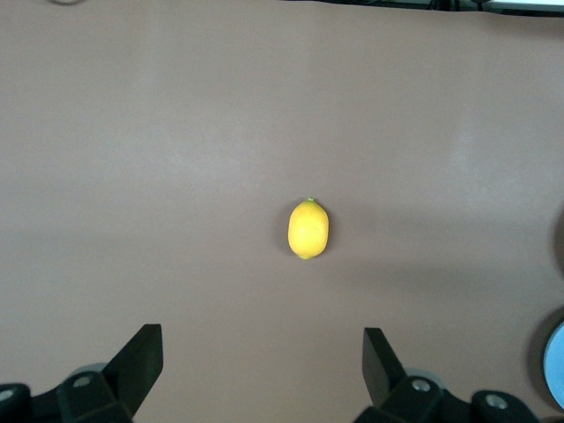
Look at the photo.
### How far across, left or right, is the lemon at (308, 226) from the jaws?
Approximately 0.045 metres to the right.

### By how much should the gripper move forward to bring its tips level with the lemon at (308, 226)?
Approximately 0.339 metres.

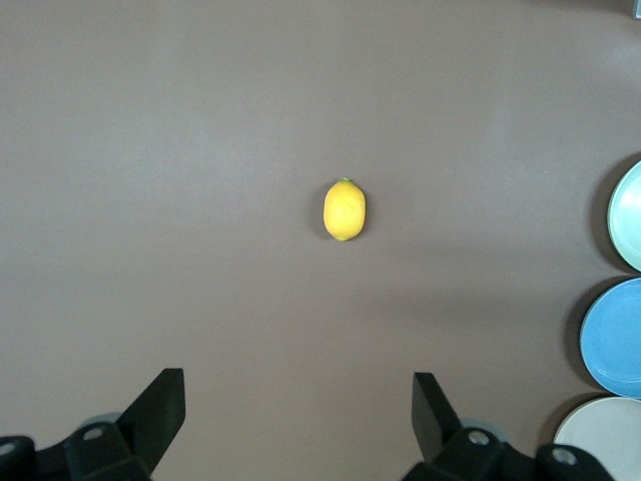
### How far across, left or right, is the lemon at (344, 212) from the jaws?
Approximately 0.039 metres to the right.

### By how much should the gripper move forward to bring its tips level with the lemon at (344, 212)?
Approximately 0.400 metres.

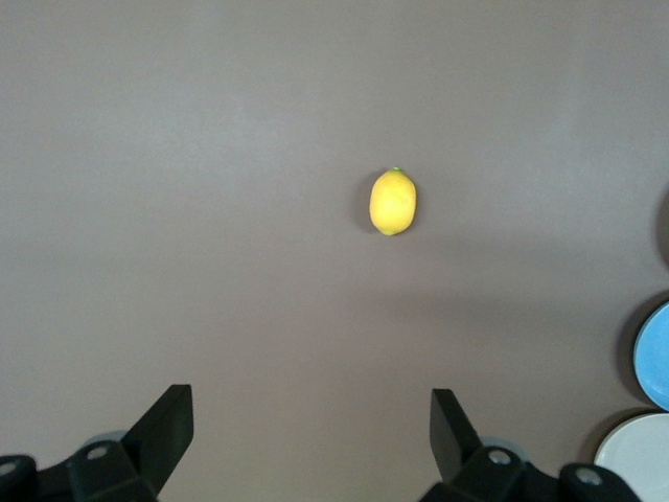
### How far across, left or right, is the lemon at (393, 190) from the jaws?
Approximately 0.083 metres to the right.

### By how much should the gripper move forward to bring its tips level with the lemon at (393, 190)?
Approximately 0.382 metres.

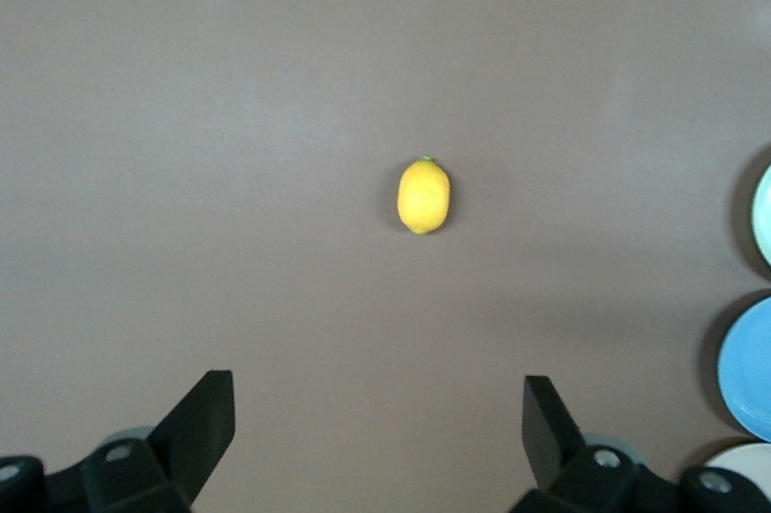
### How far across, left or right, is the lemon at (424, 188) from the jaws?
Approximately 0.026 metres to the right.

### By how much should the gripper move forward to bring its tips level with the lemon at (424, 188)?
Approximately 0.412 metres.

